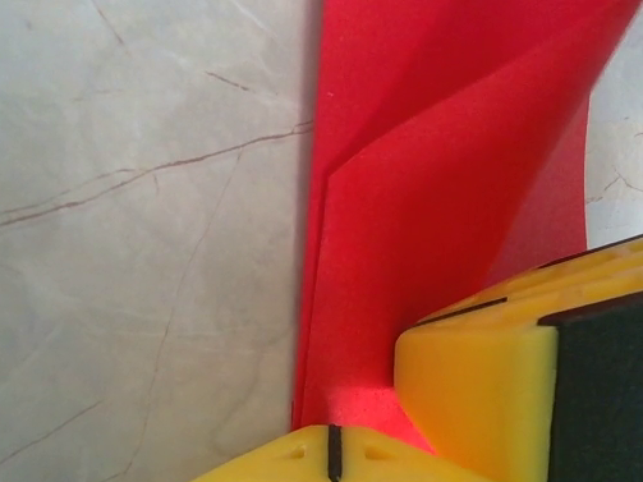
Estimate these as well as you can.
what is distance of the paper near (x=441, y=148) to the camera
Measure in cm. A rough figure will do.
10 cm.
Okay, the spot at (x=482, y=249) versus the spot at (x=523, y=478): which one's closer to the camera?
The spot at (x=523, y=478).
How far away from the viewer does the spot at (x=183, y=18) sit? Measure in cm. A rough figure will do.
7 cm.
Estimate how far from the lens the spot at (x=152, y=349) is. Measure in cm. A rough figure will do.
7 cm.
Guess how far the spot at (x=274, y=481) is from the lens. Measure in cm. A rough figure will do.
7 cm.
